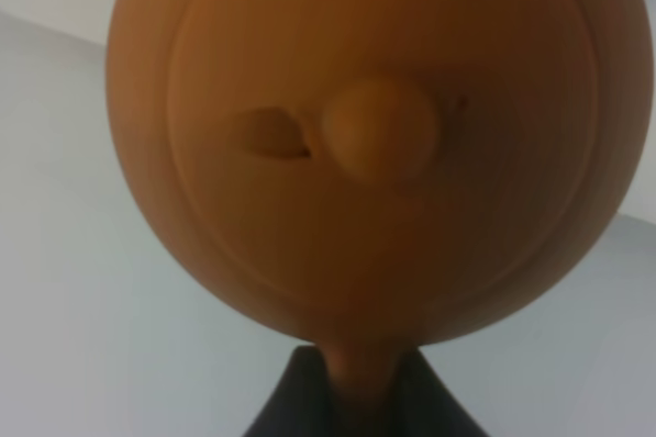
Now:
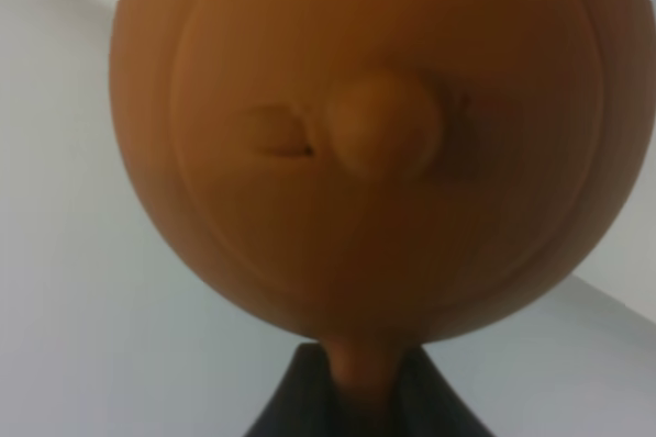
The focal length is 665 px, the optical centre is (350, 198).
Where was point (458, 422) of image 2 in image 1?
on the gripper
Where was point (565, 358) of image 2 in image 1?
out of view
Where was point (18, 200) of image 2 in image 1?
[210, 313]
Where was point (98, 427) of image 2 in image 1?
out of view
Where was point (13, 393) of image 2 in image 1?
out of view
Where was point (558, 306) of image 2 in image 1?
out of view
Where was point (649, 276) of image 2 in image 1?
out of view
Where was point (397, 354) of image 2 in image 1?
on the gripper
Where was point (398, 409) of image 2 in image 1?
on the gripper
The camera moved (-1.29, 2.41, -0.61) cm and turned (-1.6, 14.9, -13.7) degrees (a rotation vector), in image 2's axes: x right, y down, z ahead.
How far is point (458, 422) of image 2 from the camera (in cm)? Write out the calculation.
Match in image 1: it moves with the camera, so can't triangulate
Depth ~ 9.1 cm
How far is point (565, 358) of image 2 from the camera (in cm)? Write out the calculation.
Match in image 1: out of view, so can't triangulate
Depth ~ 42.3 cm
